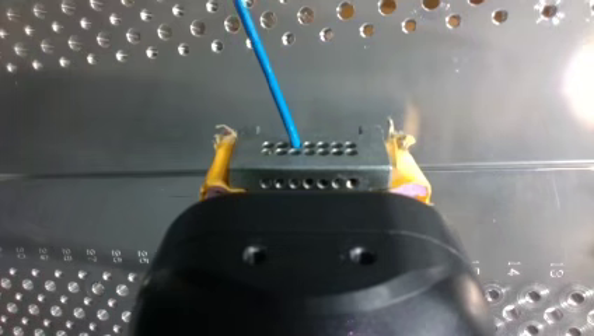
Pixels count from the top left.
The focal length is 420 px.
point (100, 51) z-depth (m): 0.245
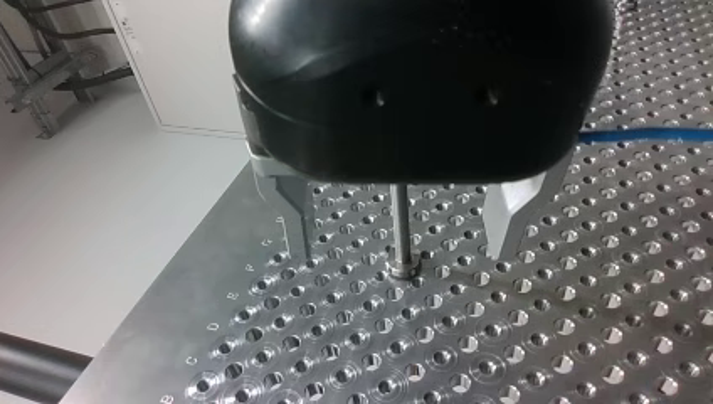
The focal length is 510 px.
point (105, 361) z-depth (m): 0.248
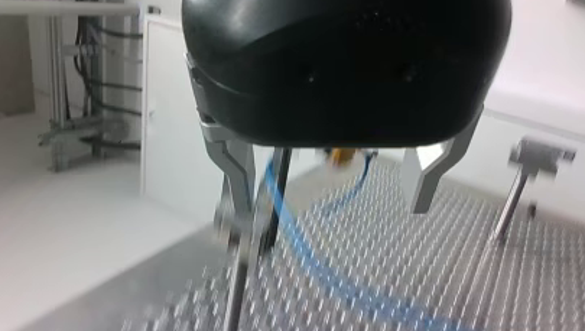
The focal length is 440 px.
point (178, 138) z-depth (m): 1.648
